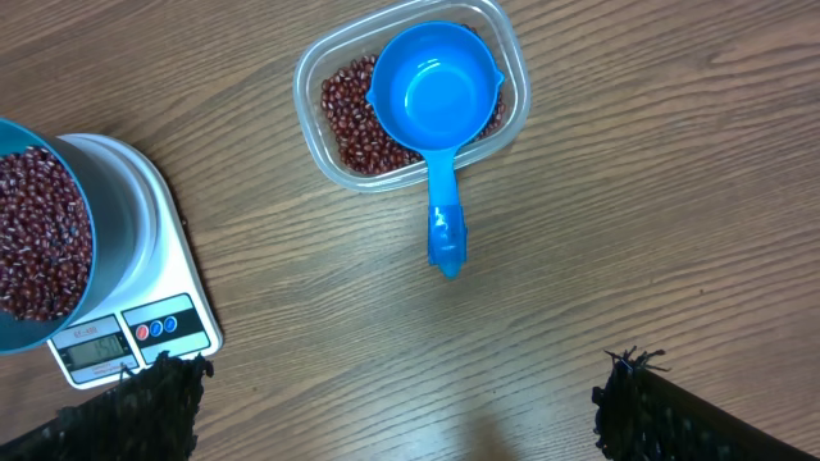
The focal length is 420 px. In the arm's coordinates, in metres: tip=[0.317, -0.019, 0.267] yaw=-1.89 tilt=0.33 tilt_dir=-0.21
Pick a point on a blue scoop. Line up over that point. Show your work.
Blue scoop: at (437, 82)
Where the gripper would land: (420, 238)
Gap right in the image: about 0.013 m
Gap up in the image: about 0.126 m
Image right, in the arm's axes = (cos(yaw), sin(yaw)) = (cos(-1.89), sin(-1.89)) = (-0.314, -0.949)
Image up, in the arm's axes = (-sin(yaw), cos(yaw)) = (0.949, -0.314)
Move = gap right * image right + gap up * image up = 0.013 * (-0.314, -0.949) + 0.126 * (0.949, -0.314) = (0.115, -0.052) m
New position = tip + move = (0.317, -0.019) + (0.115, -0.052) = (0.432, -0.071) m
Distance to move = sqrt(0.115^2 + (-0.052)^2) = 0.126 m
Lined up before moving (within 0.02 m)? 0.126 >= 0.02, so no
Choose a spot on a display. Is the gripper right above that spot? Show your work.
Display: at (100, 350)
Where the gripper would land: (420, 238)
Gap right in the image: about -0.292 m
Gap up in the image: about -0.106 m
Image right, in the arm's axes = (cos(yaw), sin(yaw)) = (cos(-1.89), sin(-1.89)) = (-0.314, -0.949)
Image up, in the arm's axes = (-sin(yaw), cos(yaw)) = (0.949, -0.314)
Move = gap right * image right + gap up * image up = -0.292 * (-0.314, -0.949) + (-0.106) * (0.949, -0.314) = (-0.009, 0.310) m
New position = tip + move = (0.317, -0.019) + (-0.009, 0.310) = (0.308, 0.291) m
Distance to move = sqrt((-0.009)^2 + 0.310^2) = 0.310 m
Lined up (within 0.02 m)? 0.310 >= 0.02, so no
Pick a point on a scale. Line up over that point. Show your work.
Scale: at (151, 319)
Where the gripper would land: (420, 238)
Gap right in the image: about -0.239 m
Gap up in the image: about -0.075 m
Image right, in the arm's axes = (cos(yaw), sin(yaw)) = (cos(-1.89), sin(-1.89)) = (-0.314, -0.949)
Image up, in the arm's axes = (-sin(yaw), cos(yaw)) = (0.949, -0.314)
Move = gap right * image right + gap up * image up = -0.239 * (-0.314, -0.949) + (-0.075) * (0.949, -0.314) = (0.004, 0.250) m
New position = tip + move = (0.317, -0.019) + (0.004, 0.250) = (0.321, 0.231) m
Distance to move = sqrt(0.004^2 + 0.250^2) = 0.250 m
Lined up before moving (within 0.02 m)? 0.250 >= 0.02, so no
